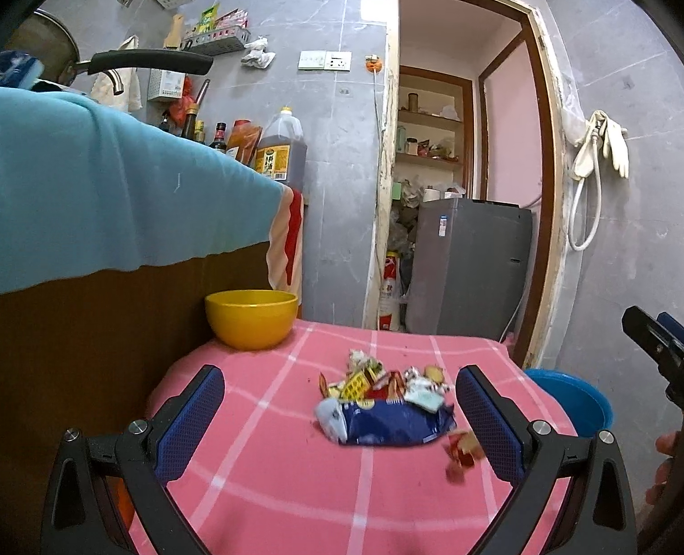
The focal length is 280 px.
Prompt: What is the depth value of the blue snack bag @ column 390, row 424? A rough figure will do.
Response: 21 cm

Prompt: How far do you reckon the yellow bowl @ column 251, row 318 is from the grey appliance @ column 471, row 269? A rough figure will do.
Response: 112 cm

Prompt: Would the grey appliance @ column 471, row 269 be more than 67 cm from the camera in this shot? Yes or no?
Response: yes

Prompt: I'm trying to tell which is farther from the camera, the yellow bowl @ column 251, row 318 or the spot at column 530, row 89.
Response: the spot at column 530, row 89

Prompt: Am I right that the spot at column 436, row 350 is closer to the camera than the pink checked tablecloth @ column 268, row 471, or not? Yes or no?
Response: no

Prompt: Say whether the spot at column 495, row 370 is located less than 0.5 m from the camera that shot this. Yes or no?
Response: yes

